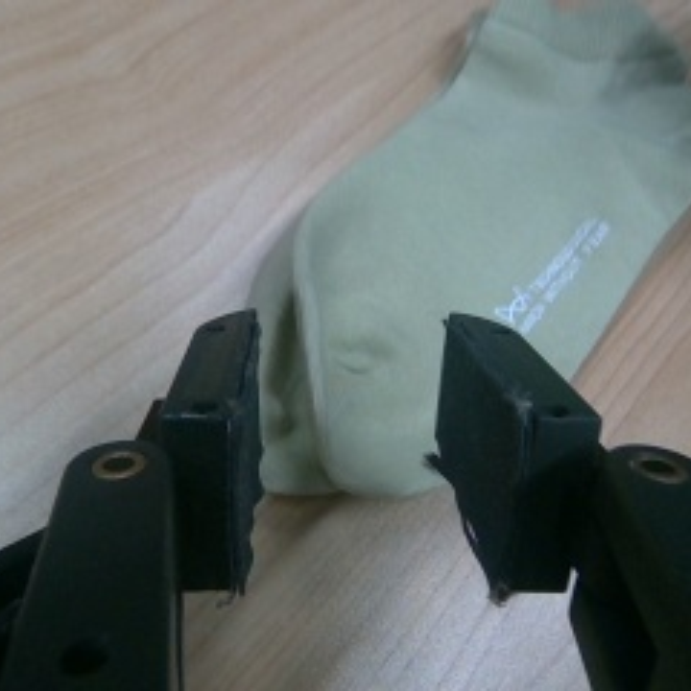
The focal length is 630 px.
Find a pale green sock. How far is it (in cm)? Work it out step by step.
Position in the image: (488, 217)
Endpoints: (355, 160), (580, 362)
Size in the image = √((580 − 355)² + (362 − 160)²) = 302 px
Physical size ≈ 7.8 cm
Depth = focal length × physical size ÷ size in the image = 630 × 7.8 ÷ 302 = 16.3 cm
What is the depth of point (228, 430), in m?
0.074
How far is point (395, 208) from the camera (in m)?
0.164
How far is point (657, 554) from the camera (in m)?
0.058
